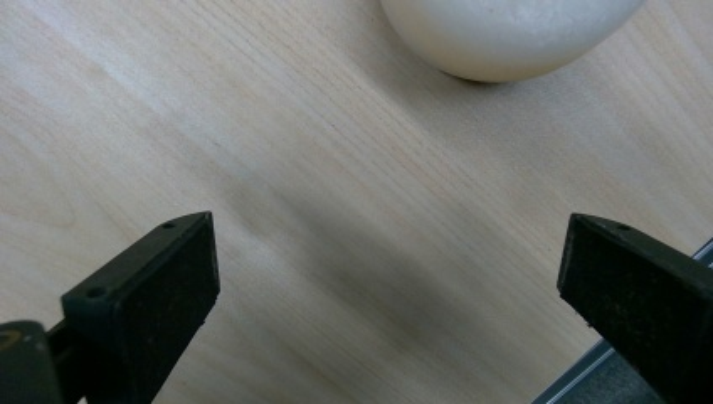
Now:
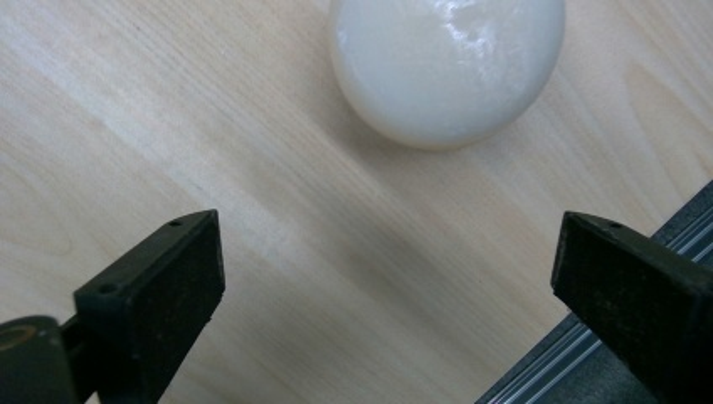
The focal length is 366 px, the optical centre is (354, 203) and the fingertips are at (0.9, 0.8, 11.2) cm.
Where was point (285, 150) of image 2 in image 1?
[316, 96]
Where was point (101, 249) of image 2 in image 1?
[108, 220]
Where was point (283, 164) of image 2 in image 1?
[314, 112]
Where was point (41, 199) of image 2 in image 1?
[37, 162]
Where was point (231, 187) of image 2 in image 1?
[253, 142]
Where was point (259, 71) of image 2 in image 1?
[284, 1]
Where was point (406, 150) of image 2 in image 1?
[460, 91]
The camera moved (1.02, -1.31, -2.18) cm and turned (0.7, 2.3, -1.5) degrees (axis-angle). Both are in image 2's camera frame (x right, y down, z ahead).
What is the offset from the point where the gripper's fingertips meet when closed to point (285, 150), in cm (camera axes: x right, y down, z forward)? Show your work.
Same point in image 1: (316, 96)
Lens distortion: small
Corrected for the turn = (316, 96) rotated by (-0.7, -2.3, 1.5) degrees = (304, 99)
Parallax in y = 99 − 150 = -51 px
Pixels from centre = 99 − 203 = -104 px
Depth = (focal length × move down − pixels from centre × move ahead) / parallax = (366 × (-1.31) − (-104) × (-2.18)) / (-51) = (-479.46 − 226.72) / (-51) = -706.18 / (-51) = 13.8 cm
Right of the camera = (x − centre x) × depth / focal length = (285 − 354) × 13.8 / 366 = -2.6 cm
Down from the camera = (y − centre y) × depth / focal length = (150 − 203) × 13.8 / 366 = -2.0 cm
Offset = (right, down, depth) − fingertips = (-2.6, -2.0, 13.8) − (0.9, 0.8, 11.2) = (-3.5, -2.8, 2.6) cm
Between the fingers? no
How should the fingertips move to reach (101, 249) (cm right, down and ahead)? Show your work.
Same point in image 1: (108, 220)
Lens distortion: small
Corrected for the turn = (108, 220) rotated by (-0.7, -2.3, 1.5) degrees = (85, 218)
Parallax in y = 218 − 249 = -31 px
Pixels from centre = 218 − 203 = 15 px
Depth = (focal length × move down − pixels from centre × move ahead) / parallax = (366 × (-1.31) − 15 × (-2.18)) / (-31) = (-479.46 − (-32.7)) / (-31) = -446.76 / (-31) = 14.4 cm
Right of the camera ≈ -10.1 cm
Down from the camera ≈ 1.9 cm
Offset = (right, down, depth) − fingertips = (-10.1, 1.9, 14.4) − (0.9, 0.8, 11.2) = (-11.0, 1.1, 3.2) cm
Between the fingers? no
